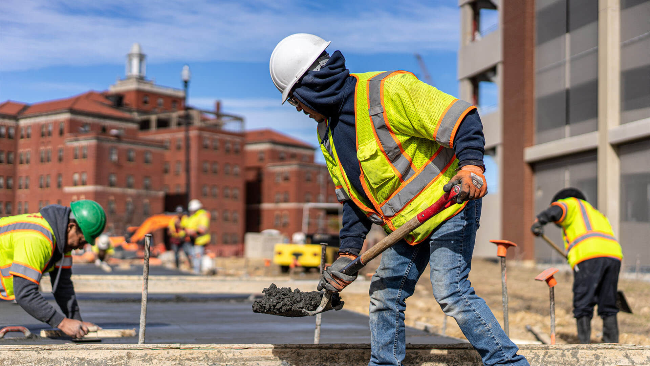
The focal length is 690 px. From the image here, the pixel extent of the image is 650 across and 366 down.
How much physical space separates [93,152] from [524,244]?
48771 mm

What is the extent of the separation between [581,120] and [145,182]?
185 ft

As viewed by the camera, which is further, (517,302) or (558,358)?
(517,302)

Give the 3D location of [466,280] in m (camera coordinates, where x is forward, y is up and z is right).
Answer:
(3.66, -0.51, 0.75)

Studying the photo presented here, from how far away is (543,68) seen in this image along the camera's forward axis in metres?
30.7

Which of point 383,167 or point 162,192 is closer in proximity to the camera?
point 383,167

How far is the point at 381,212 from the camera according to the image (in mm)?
3828

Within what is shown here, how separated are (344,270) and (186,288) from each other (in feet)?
31.5

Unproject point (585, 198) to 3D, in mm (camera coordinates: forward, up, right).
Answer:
(8039, -183, 3025)

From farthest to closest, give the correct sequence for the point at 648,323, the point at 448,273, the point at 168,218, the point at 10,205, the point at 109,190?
the point at 109,190
the point at 10,205
the point at 168,218
the point at 648,323
the point at 448,273

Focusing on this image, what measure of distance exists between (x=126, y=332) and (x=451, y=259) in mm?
3626

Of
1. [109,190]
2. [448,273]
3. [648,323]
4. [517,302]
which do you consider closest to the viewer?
[448,273]

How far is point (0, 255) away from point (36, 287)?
0.43 m

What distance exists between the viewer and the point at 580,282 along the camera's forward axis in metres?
7.61

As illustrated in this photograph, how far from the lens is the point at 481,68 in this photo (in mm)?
36406

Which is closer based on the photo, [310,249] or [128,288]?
[128,288]

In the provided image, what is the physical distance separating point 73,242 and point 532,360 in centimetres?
367

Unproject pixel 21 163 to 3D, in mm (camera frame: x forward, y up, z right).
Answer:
(66312, 1830, -29003)

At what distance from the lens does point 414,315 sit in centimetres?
1127

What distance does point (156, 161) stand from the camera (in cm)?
7719

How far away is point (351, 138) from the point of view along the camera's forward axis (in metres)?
3.78

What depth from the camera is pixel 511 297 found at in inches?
648

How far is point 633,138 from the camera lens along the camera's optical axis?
24.2 metres
